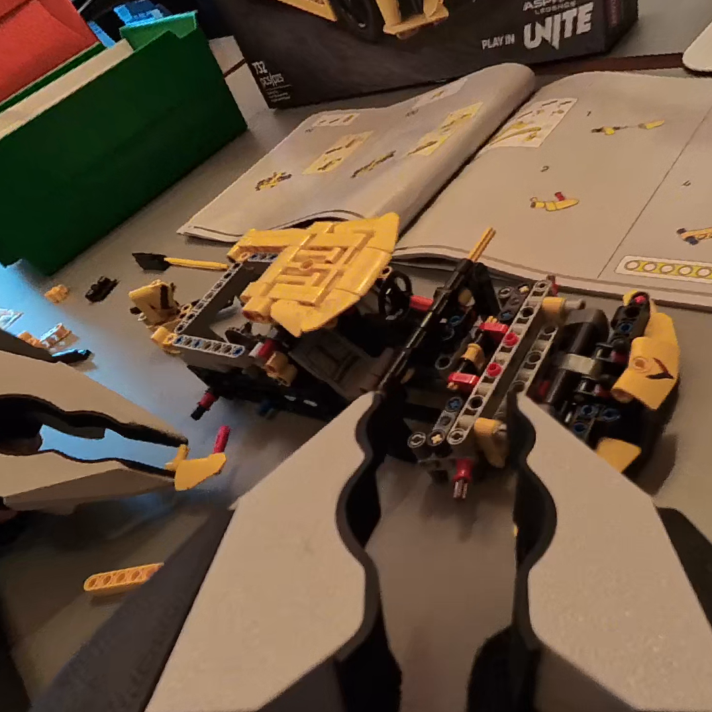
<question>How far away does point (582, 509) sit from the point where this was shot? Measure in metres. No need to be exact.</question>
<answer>0.08</answer>
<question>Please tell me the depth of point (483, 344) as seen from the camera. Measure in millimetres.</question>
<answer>221</answer>
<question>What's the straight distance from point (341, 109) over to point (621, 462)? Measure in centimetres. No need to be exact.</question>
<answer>50</answer>
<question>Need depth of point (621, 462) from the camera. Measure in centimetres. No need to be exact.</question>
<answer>16</answer>
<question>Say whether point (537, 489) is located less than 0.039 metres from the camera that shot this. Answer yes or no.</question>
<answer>No.</answer>
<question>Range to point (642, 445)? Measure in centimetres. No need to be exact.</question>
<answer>17</answer>
